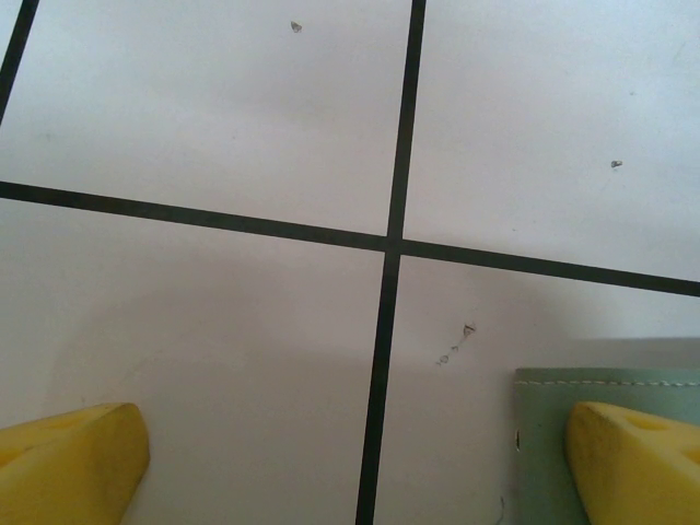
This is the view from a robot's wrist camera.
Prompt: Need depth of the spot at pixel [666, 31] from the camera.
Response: 12.5 centimetres

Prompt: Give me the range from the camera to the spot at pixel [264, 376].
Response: 9.7 centimetres

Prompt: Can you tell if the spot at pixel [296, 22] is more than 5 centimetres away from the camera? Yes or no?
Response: Yes

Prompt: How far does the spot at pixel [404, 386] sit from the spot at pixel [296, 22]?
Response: 9.8 centimetres

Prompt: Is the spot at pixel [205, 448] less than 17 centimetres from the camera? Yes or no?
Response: Yes

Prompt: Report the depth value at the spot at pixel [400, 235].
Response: 10.7 centimetres

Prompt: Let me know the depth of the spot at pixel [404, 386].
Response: 10.0 centimetres

